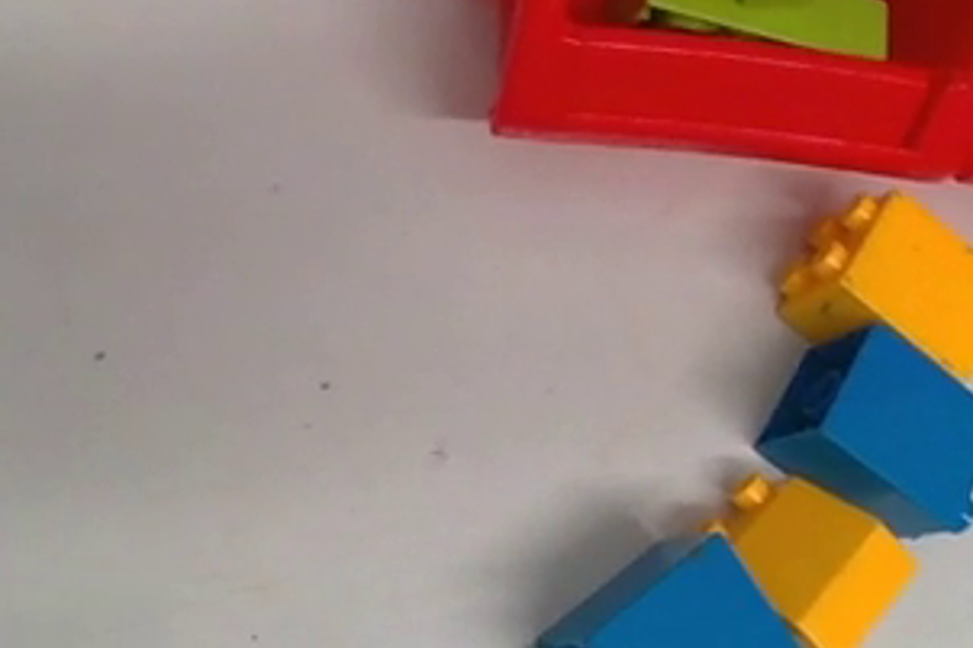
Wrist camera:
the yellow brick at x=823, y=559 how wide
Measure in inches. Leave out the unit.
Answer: 1
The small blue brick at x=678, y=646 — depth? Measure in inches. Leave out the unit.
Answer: 10
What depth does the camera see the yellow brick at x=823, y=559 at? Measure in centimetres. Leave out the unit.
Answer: 27
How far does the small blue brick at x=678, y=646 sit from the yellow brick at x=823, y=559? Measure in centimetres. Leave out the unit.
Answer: 4
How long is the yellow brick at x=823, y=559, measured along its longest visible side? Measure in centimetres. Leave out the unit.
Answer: 4
